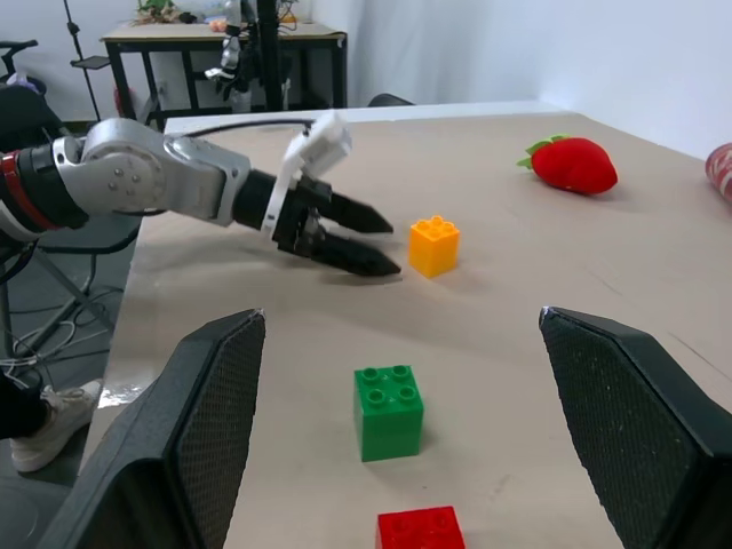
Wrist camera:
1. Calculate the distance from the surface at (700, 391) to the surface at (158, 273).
approximately 38.0 cm
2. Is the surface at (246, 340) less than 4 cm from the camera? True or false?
false
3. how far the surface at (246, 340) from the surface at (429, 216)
approximately 41.7 cm
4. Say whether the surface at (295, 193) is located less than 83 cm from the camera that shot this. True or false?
true
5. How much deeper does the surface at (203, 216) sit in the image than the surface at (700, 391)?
approximately 30.6 cm
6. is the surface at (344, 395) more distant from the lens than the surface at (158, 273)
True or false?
false
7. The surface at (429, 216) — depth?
approximately 48.6 cm
